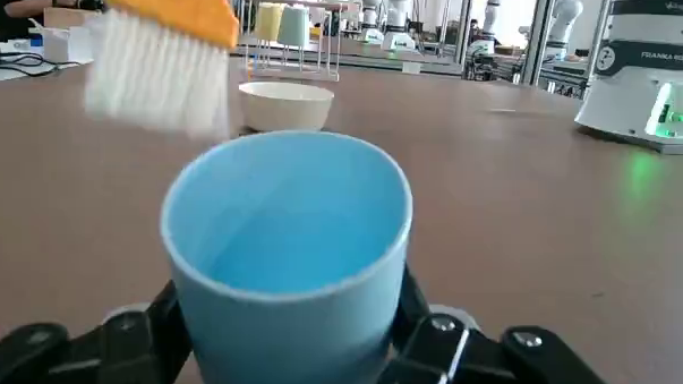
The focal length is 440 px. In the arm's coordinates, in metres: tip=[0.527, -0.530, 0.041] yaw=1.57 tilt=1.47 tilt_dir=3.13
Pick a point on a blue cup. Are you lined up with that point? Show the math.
Blue cup: pixel (289, 256)
Going straight down, the gripper lands at: (299, 274)
Error right in the image ≈ -0.004 m
Error up in the image ≈ -0.005 m (measured parallel to the ground, though from here the point appears above the landing spot)
Image right, in the arm's axes = (cos(yaw), sin(yaw)) = (cos(1.57), sin(1.57)) = (0.001, 1.000)
Image up, in the arm's axes = (-sin(yaw), cos(yaw)) = (-1.000, 0.001)
Move = error right · image right + error up · image up = -0.004 · (0.001, 1.000) + (-0.005) · (-1.000, 0.001) = (0.005, -0.004) m
Goal = tip + move = (0.527, -0.530) + (0.005, -0.004) = (0.532, -0.534) m
Distance to move = √(0.005² + (-0.004)²) = 0.006 m
Lined up (within 0.02 m)? 0.006 < 0.02, so yes
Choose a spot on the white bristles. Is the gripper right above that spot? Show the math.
White bristles: pixel (158, 75)
Going straight down, the gripper lands at: (299, 274)
Error right in the image ≈ -0.066 m
Error up in the image ≈ 0.041 m
Image right, in the arm's axes = (cos(yaw), sin(yaw)) = (cos(1.57), sin(1.57)) = (0.001, 1.000)
Image up, in the arm's axes = (-sin(yaw), cos(yaw)) = (-1.000, 0.001)
Move = error right · image right + error up · image up = -0.066 · (0.001, 1.000) + 0.041 · (-1.000, 0.001) = (-0.041, -0.066) m
Goal = tip + move = (0.527, -0.530) + (-0.041, -0.066) = (0.486, -0.596) m
Distance to move = √((-0.041)² + (-0.066)²) = 0.078 m
Lined up (within 0.02 m)? 0.078 ≥ 0.02, so no
